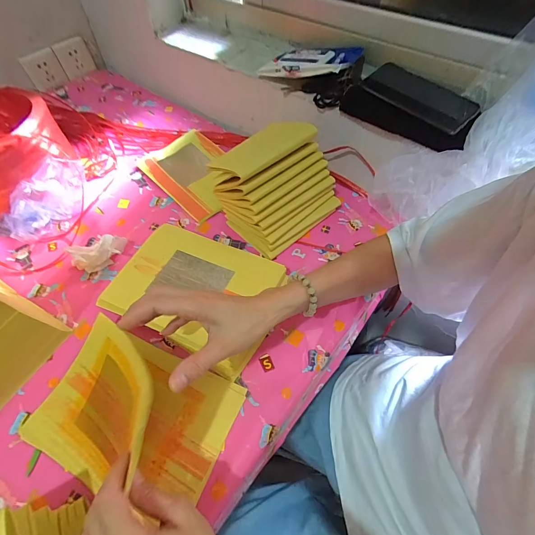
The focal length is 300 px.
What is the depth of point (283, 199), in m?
0.450
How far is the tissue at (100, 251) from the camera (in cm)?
50.7
